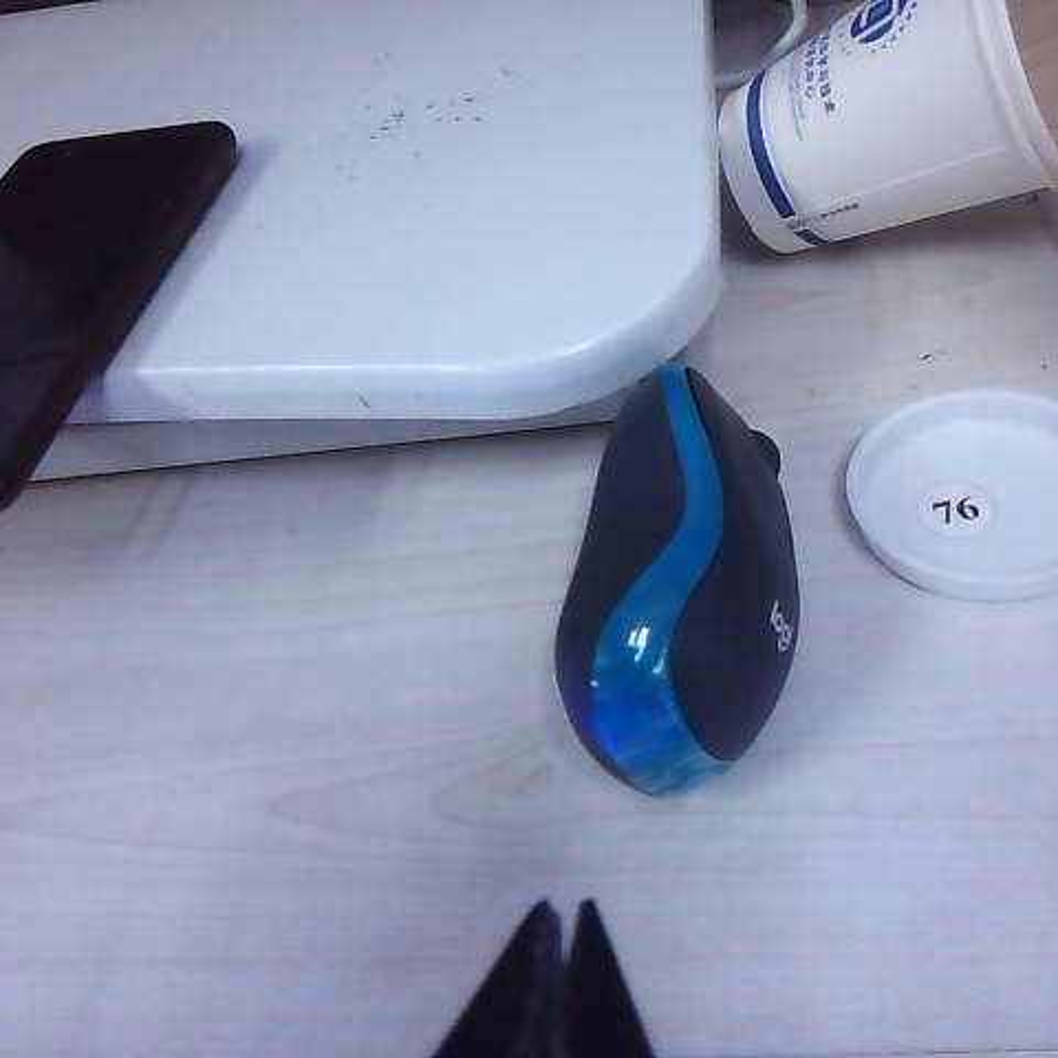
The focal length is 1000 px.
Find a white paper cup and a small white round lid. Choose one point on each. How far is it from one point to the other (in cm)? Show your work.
White paper cup: at (898, 122), depth ≈ 27.1 cm
Small white round lid: at (995, 492), depth ≈ 25.1 cm
Gap in the image plane ≈ 10.2 cm
Depth gap = 27.1 - 25.1 = 2.0 cm
Total distance = √(gap in the image plane² + depth gap²) = √(10.2² + 2.0²) = 10.4 cm
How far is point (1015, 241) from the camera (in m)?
0.318
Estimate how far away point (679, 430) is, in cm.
20.9
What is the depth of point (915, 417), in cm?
27.0
